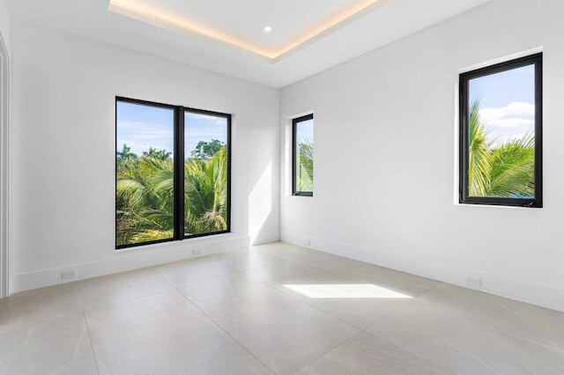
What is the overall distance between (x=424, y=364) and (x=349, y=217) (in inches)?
105

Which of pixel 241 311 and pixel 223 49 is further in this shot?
pixel 223 49

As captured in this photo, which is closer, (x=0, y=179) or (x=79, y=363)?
(x=79, y=363)

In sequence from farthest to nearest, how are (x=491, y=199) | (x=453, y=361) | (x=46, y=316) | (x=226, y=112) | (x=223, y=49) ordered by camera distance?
(x=226, y=112) → (x=223, y=49) → (x=491, y=199) → (x=46, y=316) → (x=453, y=361)

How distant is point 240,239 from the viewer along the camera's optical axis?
16.8 ft

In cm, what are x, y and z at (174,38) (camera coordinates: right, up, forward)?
(-135, 188, 367)

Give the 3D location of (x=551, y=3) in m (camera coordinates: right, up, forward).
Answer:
(2.45, 1.68, 2.65)

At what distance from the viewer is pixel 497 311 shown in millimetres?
2633

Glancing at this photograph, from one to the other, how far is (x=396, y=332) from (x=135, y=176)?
372 cm

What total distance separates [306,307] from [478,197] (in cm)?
225

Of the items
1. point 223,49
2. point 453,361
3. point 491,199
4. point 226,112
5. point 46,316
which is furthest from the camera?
point 226,112

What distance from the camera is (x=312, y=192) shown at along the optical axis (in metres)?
5.24

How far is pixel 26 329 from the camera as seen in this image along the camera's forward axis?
2.36 m

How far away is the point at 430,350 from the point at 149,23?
4171 mm

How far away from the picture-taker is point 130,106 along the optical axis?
4.10 m

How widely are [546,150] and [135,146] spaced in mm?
4746

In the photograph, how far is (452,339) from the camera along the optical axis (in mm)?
2184

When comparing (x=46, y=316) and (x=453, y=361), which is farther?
(x=46, y=316)

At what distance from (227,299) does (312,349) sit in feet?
3.75

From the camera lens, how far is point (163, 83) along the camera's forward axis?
4.23 meters

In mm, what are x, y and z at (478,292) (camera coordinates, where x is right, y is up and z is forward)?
(2061, -1102, 3049)

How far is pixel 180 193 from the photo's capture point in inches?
178

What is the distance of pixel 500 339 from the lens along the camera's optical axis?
7.14ft
